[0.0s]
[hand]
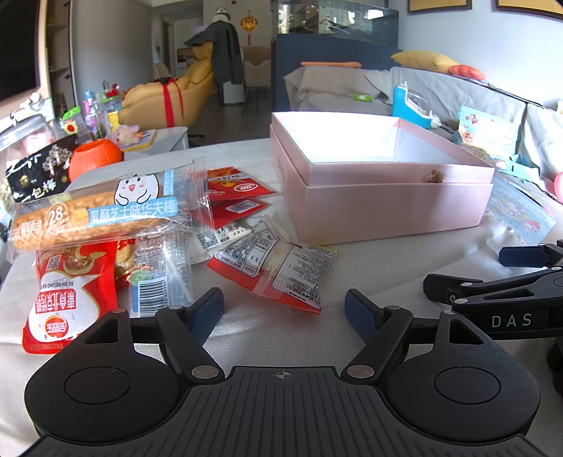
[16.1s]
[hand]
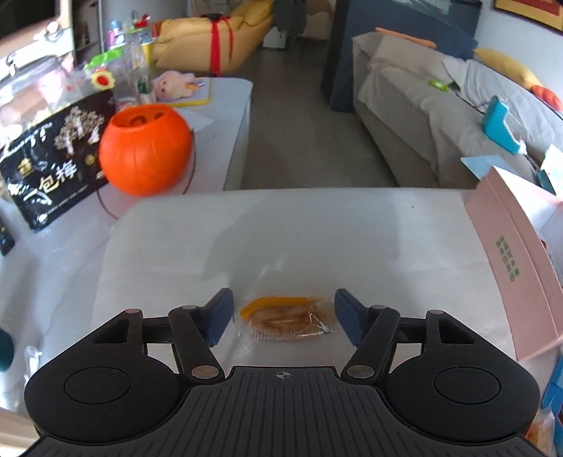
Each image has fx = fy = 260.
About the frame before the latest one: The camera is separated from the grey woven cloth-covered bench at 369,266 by 7 inches.
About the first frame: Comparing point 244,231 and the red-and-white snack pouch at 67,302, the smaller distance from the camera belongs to the red-and-white snack pouch at 67,302.
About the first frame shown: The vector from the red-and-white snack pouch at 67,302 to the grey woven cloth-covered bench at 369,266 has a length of 8 inches.
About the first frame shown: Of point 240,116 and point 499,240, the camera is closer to point 499,240.
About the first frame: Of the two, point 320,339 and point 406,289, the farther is point 406,289.
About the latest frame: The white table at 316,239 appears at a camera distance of 8 inches.
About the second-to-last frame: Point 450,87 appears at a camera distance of 38 inches.
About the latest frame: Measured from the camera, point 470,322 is 6 inches away.
